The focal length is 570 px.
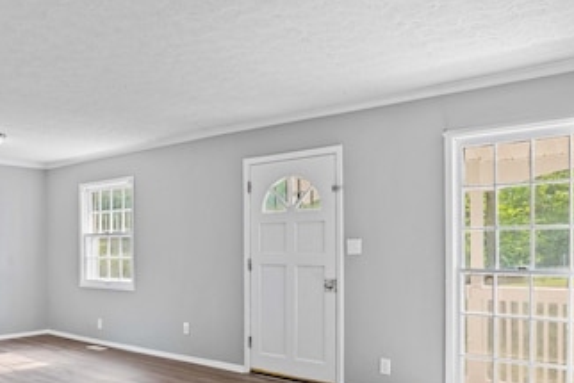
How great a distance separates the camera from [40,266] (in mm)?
7744

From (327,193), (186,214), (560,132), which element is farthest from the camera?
(186,214)

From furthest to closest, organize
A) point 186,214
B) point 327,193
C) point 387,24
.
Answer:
point 186,214 → point 327,193 → point 387,24

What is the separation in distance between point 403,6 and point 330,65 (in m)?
0.96

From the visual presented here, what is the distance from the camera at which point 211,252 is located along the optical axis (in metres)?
5.99

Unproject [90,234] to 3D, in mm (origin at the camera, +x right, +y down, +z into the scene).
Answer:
(-2639, 566, 7351)

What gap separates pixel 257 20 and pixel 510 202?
2.35m

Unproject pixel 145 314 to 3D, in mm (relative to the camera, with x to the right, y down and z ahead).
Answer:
(-1690, 1463, 6543)

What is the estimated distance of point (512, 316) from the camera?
4296mm

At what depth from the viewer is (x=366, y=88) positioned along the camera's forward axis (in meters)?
4.63

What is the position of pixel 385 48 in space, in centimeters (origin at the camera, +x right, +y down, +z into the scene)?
(59, -87, 376)

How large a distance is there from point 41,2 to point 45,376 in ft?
12.2

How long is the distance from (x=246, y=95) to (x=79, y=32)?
1.72 metres

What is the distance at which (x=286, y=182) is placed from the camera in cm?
549

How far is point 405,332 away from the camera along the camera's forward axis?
15.3 ft

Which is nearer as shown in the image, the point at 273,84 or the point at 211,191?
the point at 273,84

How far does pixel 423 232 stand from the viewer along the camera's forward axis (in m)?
4.65

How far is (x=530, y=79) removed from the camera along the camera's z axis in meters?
4.31

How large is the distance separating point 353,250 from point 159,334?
272cm

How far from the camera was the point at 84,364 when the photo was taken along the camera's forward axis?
5712mm

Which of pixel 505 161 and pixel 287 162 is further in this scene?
pixel 287 162

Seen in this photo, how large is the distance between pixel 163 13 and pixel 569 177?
293cm
